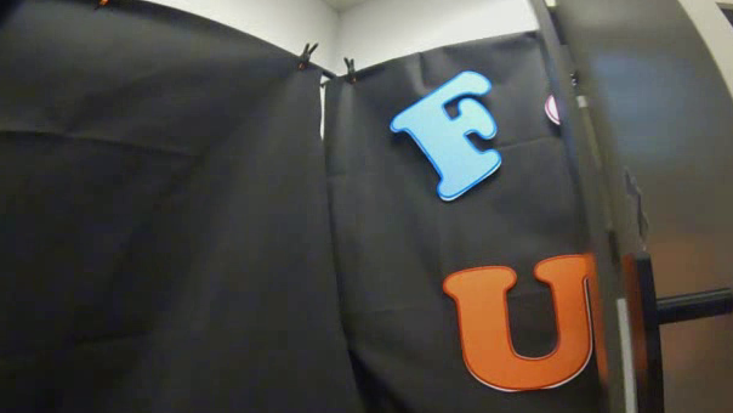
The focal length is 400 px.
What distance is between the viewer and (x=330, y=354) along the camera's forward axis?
2.475 ft

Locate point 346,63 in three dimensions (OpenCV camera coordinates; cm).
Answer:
(-8.8, -46.5, 106.1)

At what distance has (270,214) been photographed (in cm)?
77.9

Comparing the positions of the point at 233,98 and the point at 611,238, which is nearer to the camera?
the point at 611,238

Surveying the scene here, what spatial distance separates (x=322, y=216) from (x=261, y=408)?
473 millimetres

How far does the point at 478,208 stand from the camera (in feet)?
2.668

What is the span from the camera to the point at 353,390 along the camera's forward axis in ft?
2.475

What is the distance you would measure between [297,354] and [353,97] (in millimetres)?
732

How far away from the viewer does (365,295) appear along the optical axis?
0.862 meters

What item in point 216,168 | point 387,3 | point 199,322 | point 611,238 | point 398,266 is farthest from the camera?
point 387,3

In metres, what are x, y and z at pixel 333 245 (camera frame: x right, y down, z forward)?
(-0.081, 0.104, 0.932)

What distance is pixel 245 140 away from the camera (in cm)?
78.5

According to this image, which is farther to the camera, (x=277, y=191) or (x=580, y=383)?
(x=277, y=191)

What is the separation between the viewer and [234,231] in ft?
2.317

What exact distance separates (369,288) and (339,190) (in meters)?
0.281

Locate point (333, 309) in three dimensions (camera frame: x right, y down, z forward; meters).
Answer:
(-0.078, 0.242, 0.809)

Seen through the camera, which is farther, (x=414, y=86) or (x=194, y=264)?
(x=414, y=86)

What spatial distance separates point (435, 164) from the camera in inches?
34.88

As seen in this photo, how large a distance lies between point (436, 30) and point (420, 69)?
0.206m

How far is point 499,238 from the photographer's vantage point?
77.2cm

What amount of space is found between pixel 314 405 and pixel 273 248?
35.3 centimetres

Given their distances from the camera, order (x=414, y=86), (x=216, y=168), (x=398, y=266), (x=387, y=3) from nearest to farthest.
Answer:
1. (x=216, y=168)
2. (x=398, y=266)
3. (x=414, y=86)
4. (x=387, y=3)

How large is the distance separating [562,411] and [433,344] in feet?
1.057
